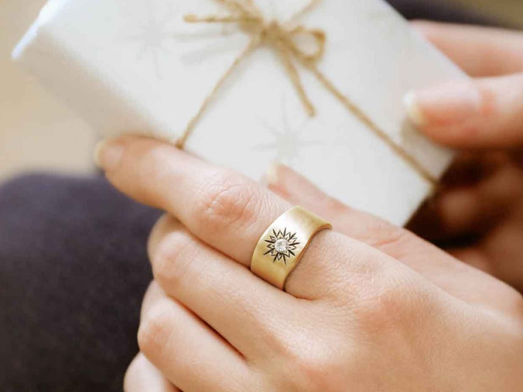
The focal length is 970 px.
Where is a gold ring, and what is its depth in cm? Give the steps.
Pixel: (285, 244)
Edge pixels: (260, 277), (310, 212)
Apparent size = √((310 − 260)² + (277 − 212)²) = 82 px
Physical size ≈ 2.0 cm
Distance = focal length × physical size / apparent size = 970 × 2.0 / 82 = 23.7 cm
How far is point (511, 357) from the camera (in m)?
0.245
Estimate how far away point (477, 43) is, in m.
0.340
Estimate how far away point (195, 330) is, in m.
0.246
